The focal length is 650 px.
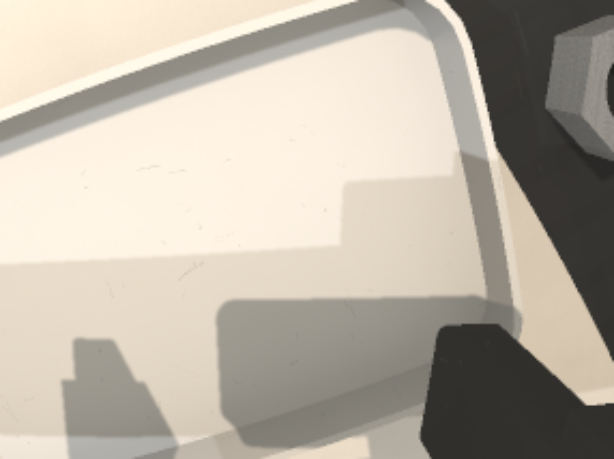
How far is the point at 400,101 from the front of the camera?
17.7 centimetres

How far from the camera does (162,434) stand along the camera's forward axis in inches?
7.55

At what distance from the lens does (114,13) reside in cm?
15.9

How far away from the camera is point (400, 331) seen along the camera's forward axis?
19.7 cm

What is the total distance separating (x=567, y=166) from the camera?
19.8 cm

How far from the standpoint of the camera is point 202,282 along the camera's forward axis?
18.0 centimetres

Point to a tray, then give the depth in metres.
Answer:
(185,256), 0.177 metres

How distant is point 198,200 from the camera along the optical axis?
17.4cm

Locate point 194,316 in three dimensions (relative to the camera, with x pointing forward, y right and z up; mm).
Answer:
(183, -32, -25)

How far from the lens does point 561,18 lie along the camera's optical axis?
0.184m
